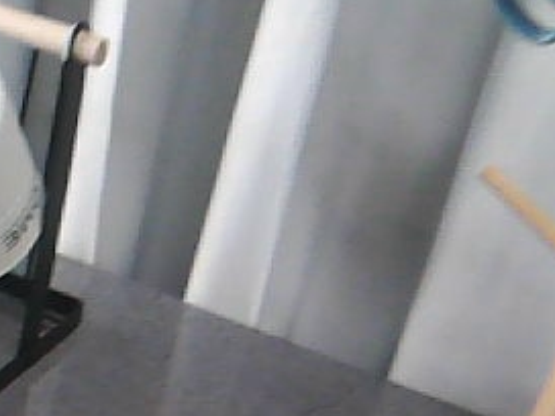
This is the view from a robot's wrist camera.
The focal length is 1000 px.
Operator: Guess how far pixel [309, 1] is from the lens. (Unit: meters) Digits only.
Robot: 0.558
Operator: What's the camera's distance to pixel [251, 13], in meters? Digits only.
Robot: 0.603
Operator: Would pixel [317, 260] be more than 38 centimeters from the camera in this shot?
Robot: yep
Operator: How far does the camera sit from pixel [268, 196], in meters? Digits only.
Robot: 0.601
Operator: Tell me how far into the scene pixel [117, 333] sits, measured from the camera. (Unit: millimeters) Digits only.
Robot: 577
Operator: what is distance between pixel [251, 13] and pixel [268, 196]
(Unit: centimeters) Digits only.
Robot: 10.8
